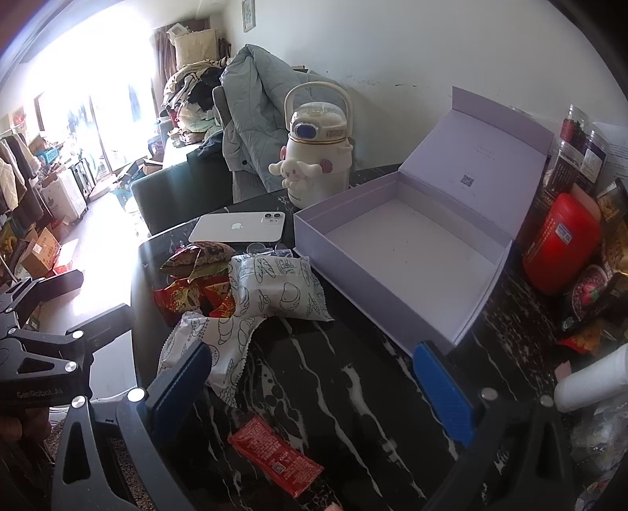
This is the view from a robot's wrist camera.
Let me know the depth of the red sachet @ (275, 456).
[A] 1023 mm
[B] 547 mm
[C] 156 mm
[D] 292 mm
C
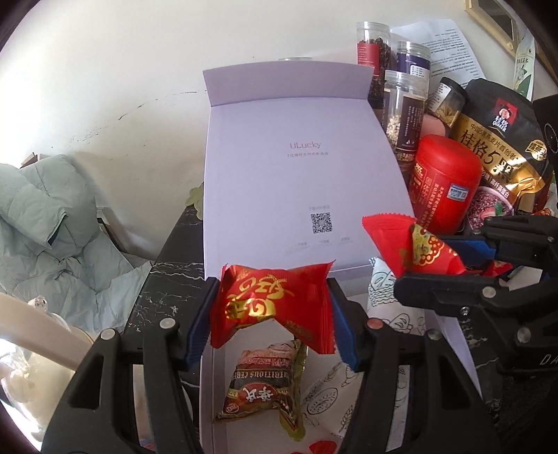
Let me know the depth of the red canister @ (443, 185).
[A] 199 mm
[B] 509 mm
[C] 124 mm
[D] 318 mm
A
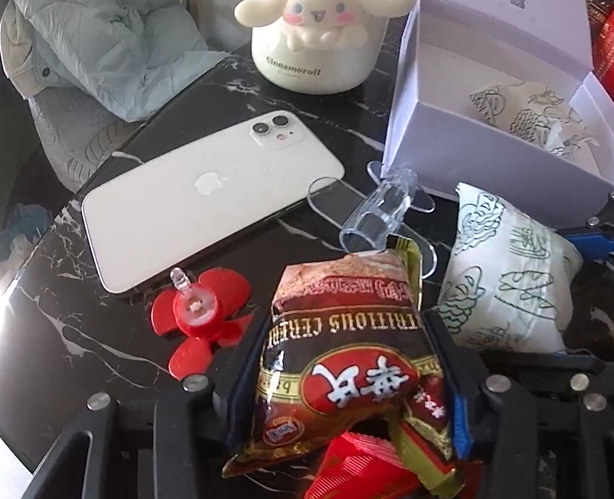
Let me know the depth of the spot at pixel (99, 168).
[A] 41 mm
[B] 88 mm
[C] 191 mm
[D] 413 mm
C
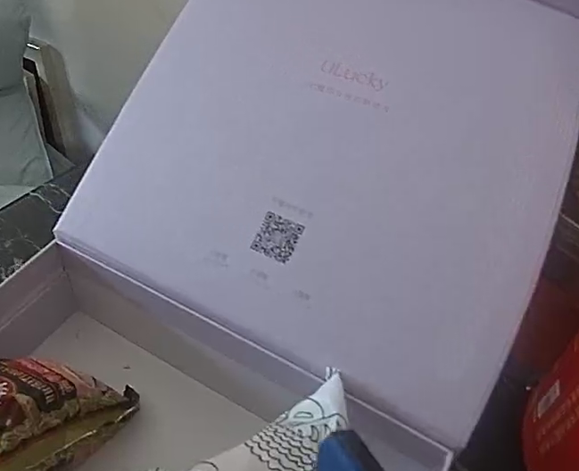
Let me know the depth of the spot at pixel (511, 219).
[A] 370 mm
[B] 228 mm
B
